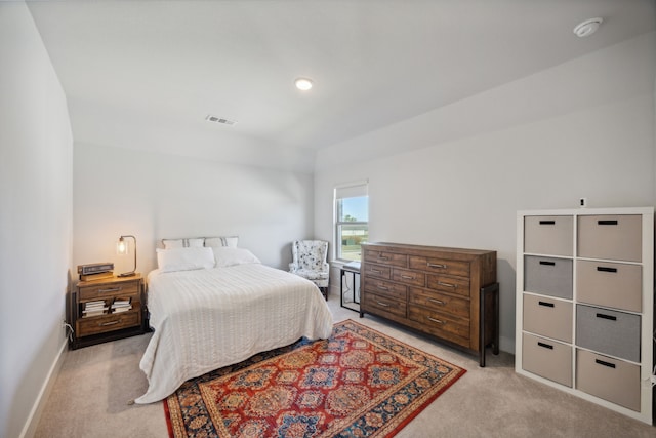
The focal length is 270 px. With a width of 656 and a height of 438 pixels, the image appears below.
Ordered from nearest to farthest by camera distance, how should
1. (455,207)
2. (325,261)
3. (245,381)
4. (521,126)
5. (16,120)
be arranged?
1. (16,120)
2. (245,381)
3. (521,126)
4. (455,207)
5. (325,261)

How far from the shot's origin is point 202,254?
370cm

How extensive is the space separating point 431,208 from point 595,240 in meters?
1.64

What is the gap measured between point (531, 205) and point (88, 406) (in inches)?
157

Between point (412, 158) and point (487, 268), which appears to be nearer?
point (487, 268)

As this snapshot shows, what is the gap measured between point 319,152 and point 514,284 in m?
3.53

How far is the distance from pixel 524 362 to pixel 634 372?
660 mm

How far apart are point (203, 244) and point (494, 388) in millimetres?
3798

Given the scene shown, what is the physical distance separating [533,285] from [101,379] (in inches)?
146

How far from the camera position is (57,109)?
243 cm

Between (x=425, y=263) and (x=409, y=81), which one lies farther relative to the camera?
(x=425, y=263)

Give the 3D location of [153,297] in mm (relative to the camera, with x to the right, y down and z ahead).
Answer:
(-1820, 822, 2811)

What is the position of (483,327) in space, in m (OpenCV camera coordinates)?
(1.42, 0.99, 2.47)

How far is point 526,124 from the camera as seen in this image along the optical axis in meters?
2.63

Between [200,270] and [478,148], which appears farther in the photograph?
[200,270]

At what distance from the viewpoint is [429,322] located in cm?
285

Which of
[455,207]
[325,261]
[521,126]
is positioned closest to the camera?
[521,126]

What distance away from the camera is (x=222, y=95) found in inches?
108

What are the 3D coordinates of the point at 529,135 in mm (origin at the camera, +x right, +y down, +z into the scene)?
(1948, -803, 2609)

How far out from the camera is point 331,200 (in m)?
5.01

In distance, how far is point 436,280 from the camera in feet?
9.18

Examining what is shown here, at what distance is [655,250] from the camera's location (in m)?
1.83

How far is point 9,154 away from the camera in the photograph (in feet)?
4.71
